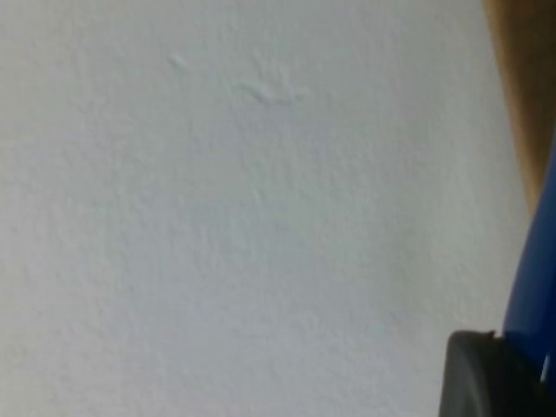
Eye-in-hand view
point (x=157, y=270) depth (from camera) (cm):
28
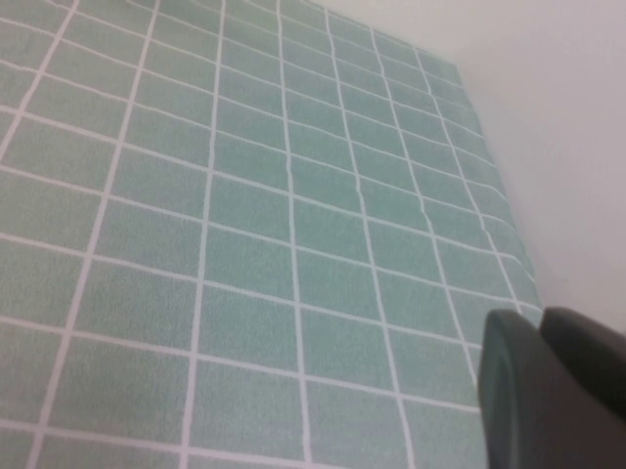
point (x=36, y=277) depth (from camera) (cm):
23
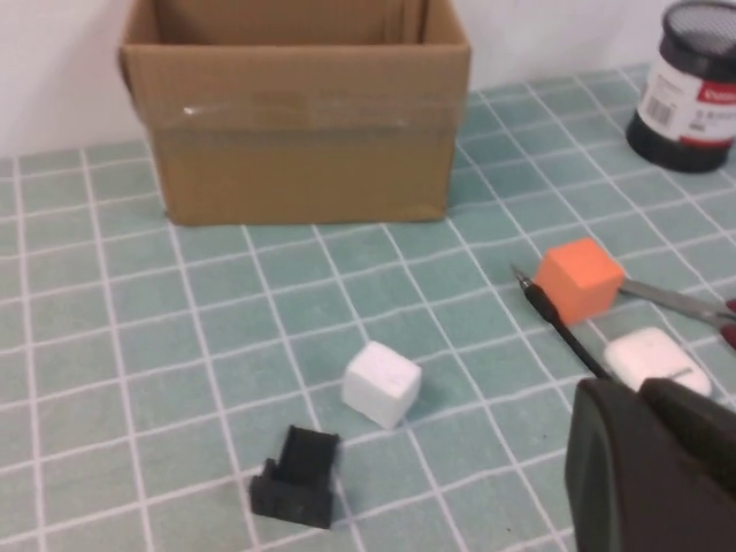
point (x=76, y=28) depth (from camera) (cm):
49
